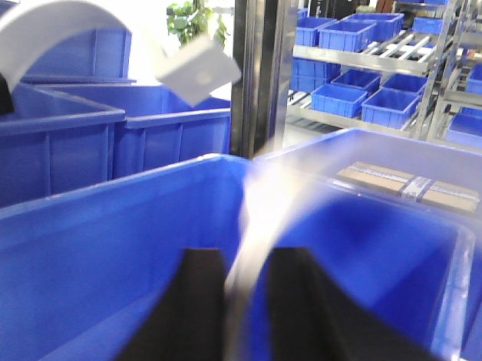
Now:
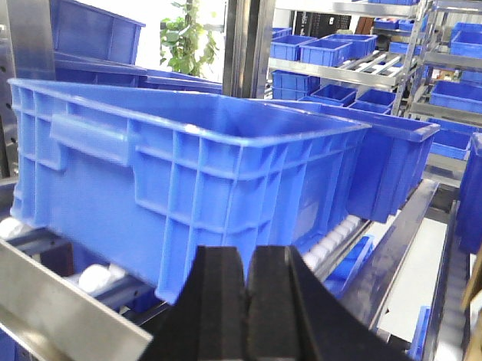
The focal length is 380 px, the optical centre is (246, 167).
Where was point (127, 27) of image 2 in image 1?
[114, 34]
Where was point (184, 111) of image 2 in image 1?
[171, 195]
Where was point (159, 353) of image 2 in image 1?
on the gripper
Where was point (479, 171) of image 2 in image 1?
out of view
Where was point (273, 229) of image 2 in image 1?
out of view
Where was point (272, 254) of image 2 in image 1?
on the gripper
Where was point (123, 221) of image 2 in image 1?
out of view
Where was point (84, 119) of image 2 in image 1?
out of view
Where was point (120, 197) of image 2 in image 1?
out of view
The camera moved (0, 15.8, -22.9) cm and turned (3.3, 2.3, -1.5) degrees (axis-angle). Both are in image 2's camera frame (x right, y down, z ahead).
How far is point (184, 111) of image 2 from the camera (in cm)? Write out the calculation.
Match in image 1: (171, 195)
Lens distortion: small
Without the rotation = (171, 195) rotated by (-3.3, -2.3, 1.5) degrees = (154, 215)
Parallax in y = 215 - 111 = 104 px
Pixels from centre = 215 - 167 = 48 px
Depth = (focal length * move down - pixels from centre * move ahead) / parallax = (380 * 15.8 - 48 * (-22.9)) / 104 = (6004 - (-1099.2)) / 104 = 7103.2 / 104 = 68.3 cm
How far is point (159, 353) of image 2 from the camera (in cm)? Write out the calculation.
Match in image 1: it moves with the camera, so can't triangulate
Depth: about 6.9 cm
